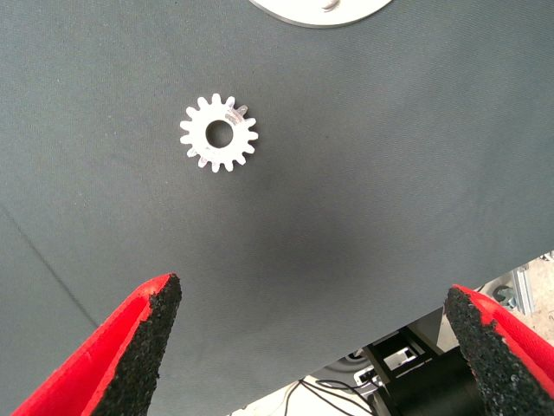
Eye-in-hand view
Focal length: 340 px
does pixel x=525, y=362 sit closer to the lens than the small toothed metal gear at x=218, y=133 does Yes
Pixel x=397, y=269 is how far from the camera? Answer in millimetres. Estimated at 244 mm.
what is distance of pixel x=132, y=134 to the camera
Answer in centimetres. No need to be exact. Approximately 20 cm.
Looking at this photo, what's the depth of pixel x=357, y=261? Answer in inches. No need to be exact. Depth: 9 in.
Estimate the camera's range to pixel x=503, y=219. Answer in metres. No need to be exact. Close to 0.25 m.
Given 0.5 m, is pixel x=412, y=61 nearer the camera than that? Yes
